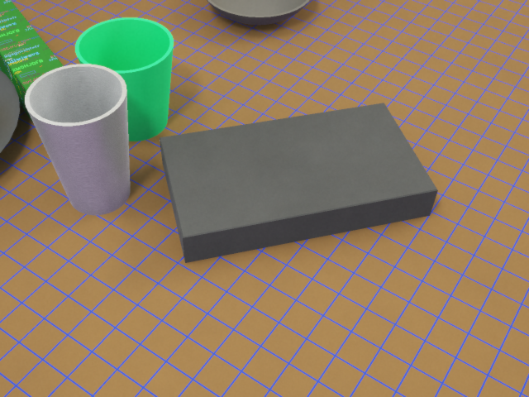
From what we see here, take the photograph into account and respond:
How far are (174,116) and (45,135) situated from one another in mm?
166

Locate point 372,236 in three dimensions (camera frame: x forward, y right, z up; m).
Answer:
(0.493, 0.083, -0.029)

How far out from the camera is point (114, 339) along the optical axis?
428 mm

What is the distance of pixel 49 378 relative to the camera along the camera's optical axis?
40.8 cm

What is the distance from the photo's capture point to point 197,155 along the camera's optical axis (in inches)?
19.94

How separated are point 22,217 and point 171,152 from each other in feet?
0.410

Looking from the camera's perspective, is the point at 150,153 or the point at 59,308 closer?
the point at 59,308

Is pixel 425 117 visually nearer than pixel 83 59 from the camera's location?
No

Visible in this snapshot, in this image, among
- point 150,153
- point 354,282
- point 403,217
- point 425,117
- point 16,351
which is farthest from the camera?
point 425,117

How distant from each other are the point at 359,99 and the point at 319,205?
0.173 meters

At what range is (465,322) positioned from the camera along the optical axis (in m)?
0.443

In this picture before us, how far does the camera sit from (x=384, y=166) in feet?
1.649

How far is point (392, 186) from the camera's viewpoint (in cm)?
48.8

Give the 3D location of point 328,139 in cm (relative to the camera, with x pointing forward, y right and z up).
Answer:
(52.3, 5.2, 4.8)

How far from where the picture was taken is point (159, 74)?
513 millimetres

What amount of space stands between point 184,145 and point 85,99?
8.3 centimetres

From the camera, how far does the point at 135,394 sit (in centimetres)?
40.2
